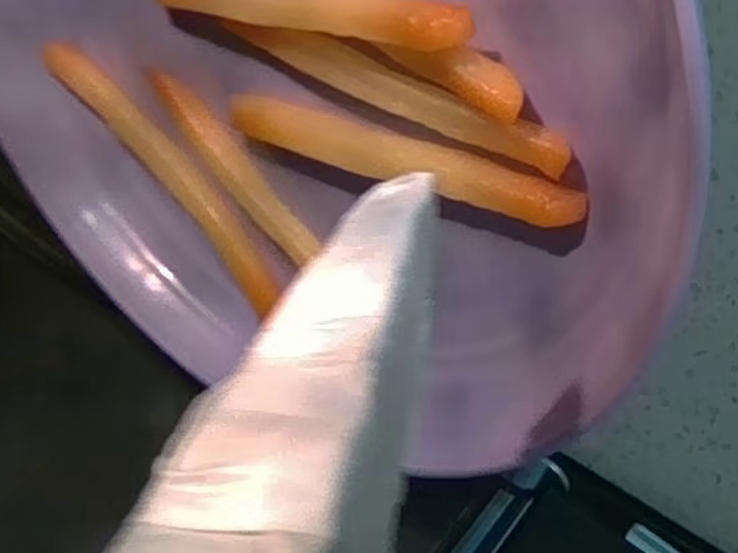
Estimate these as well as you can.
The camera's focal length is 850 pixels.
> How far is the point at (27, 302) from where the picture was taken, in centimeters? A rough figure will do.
31 cm.
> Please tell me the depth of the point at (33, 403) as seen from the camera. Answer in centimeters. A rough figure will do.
29 cm.
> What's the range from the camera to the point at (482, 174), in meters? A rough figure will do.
0.16 m.
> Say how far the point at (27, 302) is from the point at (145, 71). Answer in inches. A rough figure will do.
5 in.
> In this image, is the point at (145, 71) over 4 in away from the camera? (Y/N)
Y.
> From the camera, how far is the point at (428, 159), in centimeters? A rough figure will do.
17 cm.
